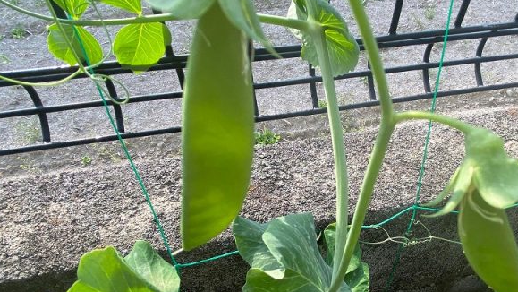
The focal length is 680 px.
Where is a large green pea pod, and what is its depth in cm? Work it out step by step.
Location: (215, 130)
Endpoints: (205, 241), (220, 6)
Apparent size = sqrt((220 - 205)^2 + (241 - 6)^2) = 235 px
Real size ≈ 6.3 cm
Distance = focal length * real size / apparent size = 680 * 6.3 / 235 = 18.2 cm
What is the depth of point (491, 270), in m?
0.224
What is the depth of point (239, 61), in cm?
17.3
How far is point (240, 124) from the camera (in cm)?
18.1
